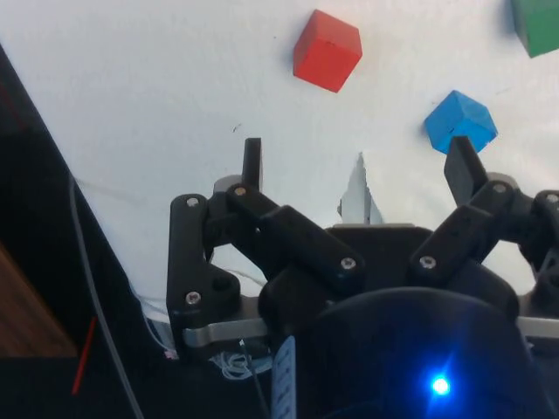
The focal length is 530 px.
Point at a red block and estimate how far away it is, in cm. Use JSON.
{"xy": [327, 49], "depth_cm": 49.5}
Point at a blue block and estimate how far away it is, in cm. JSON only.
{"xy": [460, 120], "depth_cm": 55.9}
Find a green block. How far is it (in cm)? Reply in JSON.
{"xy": [537, 24], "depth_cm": 47.5}
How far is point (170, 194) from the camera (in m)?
0.716
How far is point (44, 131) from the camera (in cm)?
163.2
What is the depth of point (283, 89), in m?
0.590
